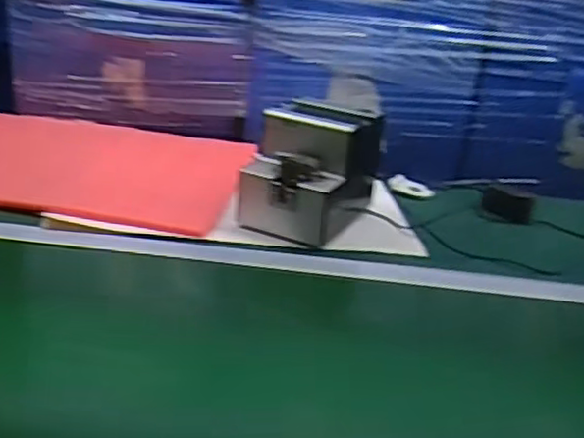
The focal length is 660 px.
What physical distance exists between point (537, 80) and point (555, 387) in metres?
0.589

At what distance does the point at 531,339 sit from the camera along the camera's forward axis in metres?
1.306

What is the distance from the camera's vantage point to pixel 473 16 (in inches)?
44.80

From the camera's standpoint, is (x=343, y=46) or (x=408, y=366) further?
(x=408, y=366)

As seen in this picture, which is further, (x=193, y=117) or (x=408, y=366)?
(x=408, y=366)

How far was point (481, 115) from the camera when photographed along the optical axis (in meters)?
1.204

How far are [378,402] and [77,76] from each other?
878mm

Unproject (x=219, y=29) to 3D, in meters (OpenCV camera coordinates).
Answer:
(-0.125, -0.324, 1.143)

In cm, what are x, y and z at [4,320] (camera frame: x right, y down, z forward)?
(-48.9, 17.3, 112.0)

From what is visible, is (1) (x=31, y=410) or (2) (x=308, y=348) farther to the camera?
(2) (x=308, y=348)

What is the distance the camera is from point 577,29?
1161 millimetres

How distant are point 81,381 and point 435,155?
2.475 feet

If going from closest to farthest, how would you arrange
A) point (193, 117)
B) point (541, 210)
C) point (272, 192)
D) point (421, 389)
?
point (272, 192) < point (541, 210) < point (193, 117) < point (421, 389)

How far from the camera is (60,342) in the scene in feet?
3.773

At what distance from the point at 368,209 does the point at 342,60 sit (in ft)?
1.127

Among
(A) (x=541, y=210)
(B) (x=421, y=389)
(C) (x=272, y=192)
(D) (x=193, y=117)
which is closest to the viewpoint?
(C) (x=272, y=192)

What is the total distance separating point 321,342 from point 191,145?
0.503m

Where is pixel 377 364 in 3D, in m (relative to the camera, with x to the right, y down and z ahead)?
(0.180, 0.308, 1.391)

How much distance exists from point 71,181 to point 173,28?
1.027ft

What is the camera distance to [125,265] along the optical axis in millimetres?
1197

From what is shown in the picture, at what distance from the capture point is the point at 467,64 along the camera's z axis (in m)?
1.170

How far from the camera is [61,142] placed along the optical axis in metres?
1.158

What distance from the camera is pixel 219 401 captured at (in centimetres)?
133.6
